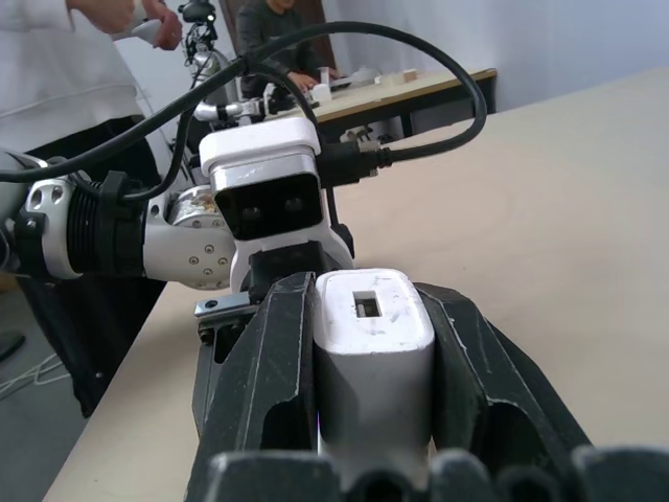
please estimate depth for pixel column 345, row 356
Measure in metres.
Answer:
Maybe 0.071 metres.
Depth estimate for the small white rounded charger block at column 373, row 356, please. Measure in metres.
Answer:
0.071 metres.
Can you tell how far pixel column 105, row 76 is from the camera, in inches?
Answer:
Somewhere near 32.9 inches.
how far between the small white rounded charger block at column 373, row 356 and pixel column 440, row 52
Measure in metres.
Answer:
It's about 0.189 metres.
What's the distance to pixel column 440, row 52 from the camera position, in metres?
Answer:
Somewhere near 0.209 metres.
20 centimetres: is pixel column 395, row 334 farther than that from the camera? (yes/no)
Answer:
No
